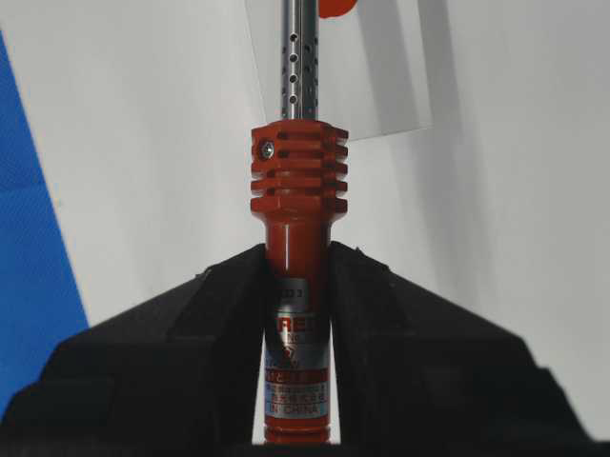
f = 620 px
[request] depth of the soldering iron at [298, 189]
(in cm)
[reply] 13.9 centimetres
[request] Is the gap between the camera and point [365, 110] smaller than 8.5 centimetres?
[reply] nope
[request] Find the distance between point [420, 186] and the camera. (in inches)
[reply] 9.0 inches
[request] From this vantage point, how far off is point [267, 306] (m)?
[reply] 0.142 metres
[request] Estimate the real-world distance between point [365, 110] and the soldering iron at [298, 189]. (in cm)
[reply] 7.5 centimetres
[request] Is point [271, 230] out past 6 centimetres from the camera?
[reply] yep
